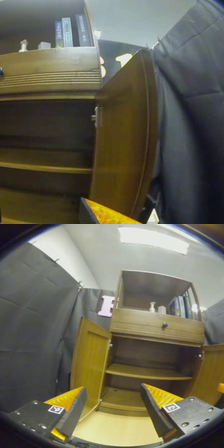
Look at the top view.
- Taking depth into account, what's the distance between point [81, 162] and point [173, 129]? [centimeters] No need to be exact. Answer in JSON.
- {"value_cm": 68}
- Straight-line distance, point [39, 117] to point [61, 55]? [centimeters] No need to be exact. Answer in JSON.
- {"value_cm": 40}
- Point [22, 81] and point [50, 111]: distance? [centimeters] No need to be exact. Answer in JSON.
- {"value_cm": 34}
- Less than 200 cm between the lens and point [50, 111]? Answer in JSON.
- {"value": true}
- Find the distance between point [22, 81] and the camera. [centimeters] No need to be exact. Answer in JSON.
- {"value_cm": 37}
